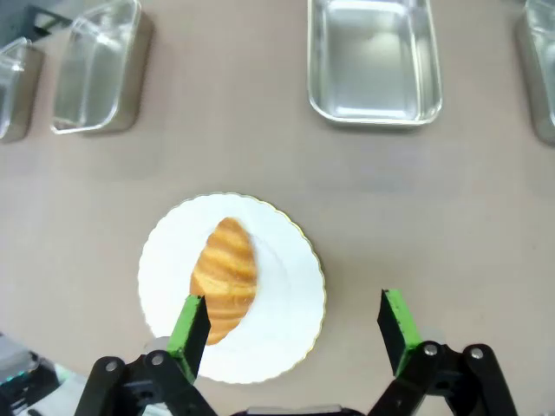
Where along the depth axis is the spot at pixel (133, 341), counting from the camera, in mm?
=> Looks like 374 mm.
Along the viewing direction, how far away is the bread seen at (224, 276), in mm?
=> About 306 mm.
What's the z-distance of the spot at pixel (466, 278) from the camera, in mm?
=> About 296 mm from the camera.
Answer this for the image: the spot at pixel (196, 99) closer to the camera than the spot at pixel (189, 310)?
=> No.
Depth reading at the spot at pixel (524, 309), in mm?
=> Looks like 281 mm.
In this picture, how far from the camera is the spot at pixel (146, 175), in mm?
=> Depth: 360 mm.
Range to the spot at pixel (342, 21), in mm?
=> 312 mm.
